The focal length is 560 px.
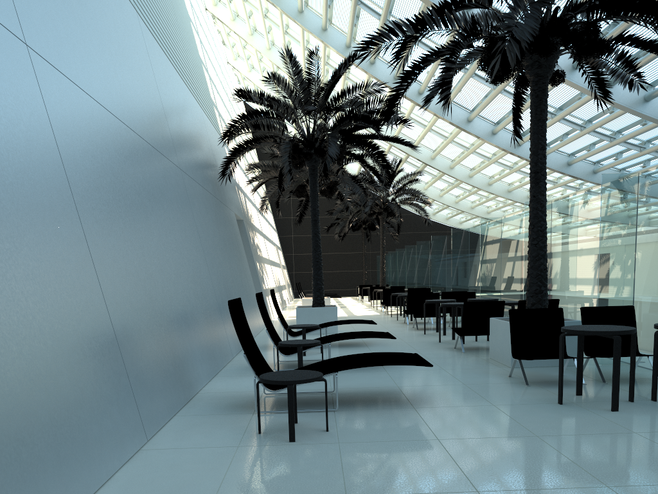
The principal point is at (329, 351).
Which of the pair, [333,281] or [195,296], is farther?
[333,281]

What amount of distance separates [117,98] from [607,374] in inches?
274

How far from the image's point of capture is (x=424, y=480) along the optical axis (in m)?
3.71

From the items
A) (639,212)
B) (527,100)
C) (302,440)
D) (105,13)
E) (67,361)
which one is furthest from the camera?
(527,100)

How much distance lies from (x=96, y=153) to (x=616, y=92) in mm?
12852

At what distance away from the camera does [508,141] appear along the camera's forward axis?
19.3 meters

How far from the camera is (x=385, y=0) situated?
1471cm

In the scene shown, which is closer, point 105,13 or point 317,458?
point 317,458

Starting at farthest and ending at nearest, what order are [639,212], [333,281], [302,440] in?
[333,281], [639,212], [302,440]

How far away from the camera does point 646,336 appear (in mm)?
7589

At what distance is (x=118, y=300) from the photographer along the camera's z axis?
16.2 ft

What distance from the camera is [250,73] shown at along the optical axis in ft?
99.6

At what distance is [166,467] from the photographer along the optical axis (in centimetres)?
410

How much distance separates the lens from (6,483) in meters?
2.77

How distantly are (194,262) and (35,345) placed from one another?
5340 millimetres

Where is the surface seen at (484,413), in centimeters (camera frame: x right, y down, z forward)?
(150, 60, 542)

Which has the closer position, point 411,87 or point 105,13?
point 105,13

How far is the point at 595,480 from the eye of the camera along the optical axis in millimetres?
3626

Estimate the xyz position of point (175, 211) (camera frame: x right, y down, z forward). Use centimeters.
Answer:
(-223, -202, 811)

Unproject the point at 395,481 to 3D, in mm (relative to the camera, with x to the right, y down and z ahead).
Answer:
(440, 859, 3704)

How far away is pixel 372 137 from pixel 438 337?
5248 millimetres

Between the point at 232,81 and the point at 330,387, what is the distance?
28742 mm

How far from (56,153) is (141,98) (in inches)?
156
